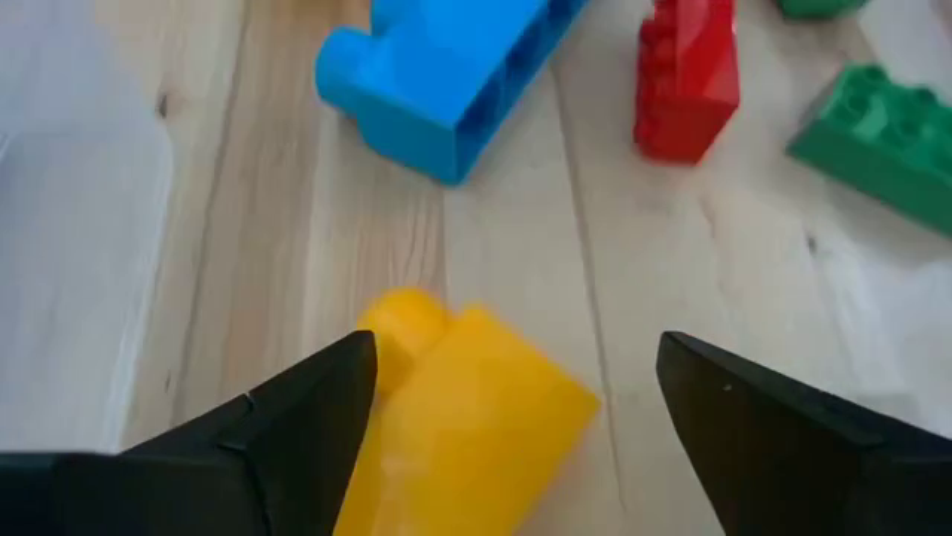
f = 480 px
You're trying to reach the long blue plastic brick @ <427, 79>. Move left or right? left
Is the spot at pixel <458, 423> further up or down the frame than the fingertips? down
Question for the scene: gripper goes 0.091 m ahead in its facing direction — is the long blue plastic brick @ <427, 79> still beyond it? no
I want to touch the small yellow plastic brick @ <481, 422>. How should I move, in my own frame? 0.010 m left, then 0.011 m down, then 0.009 m back
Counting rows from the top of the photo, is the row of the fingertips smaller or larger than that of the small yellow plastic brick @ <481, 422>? smaller
